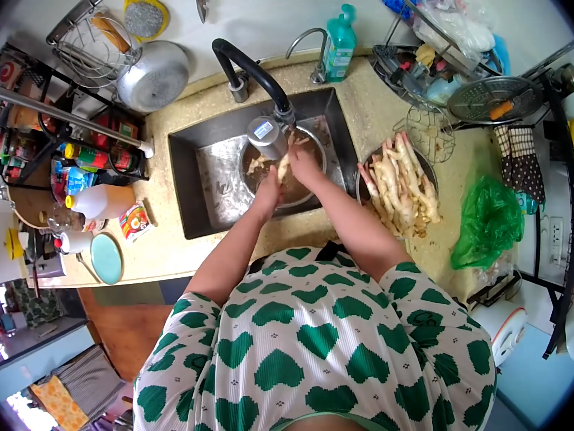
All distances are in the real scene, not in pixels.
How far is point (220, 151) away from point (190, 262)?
0.611 m

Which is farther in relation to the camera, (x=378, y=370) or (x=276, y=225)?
(x=276, y=225)

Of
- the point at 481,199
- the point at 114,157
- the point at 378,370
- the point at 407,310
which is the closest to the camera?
the point at 378,370

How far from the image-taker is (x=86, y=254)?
63.3cm

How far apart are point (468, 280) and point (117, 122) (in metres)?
1.290

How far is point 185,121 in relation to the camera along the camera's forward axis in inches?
23.99

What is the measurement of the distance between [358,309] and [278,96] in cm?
32.2

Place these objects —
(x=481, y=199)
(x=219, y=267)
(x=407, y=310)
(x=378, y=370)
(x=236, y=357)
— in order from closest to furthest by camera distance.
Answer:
(x=378, y=370) → (x=236, y=357) → (x=407, y=310) → (x=219, y=267) → (x=481, y=199)

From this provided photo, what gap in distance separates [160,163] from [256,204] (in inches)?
15.23

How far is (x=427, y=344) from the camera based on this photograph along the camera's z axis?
17.4 centimetres

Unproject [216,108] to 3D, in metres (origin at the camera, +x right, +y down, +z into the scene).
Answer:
(-0.217, -0.327, 0.602)

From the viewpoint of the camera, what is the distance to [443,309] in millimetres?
203

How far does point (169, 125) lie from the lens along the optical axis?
2.006 ft

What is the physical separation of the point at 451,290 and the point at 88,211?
48.48 inches

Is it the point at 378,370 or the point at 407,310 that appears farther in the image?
the point at 407,310

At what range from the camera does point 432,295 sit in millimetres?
237

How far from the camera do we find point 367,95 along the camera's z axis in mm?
589

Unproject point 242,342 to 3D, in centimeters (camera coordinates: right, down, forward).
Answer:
(-4.8, 14.0, 21.2)

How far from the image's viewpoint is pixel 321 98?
2.264 feet

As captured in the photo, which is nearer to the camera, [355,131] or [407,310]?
[407,310]

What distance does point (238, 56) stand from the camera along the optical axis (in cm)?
28.7

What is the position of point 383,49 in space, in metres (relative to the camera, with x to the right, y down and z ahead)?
(0.312, -0.513, 0.502)

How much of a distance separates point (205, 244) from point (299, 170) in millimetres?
348
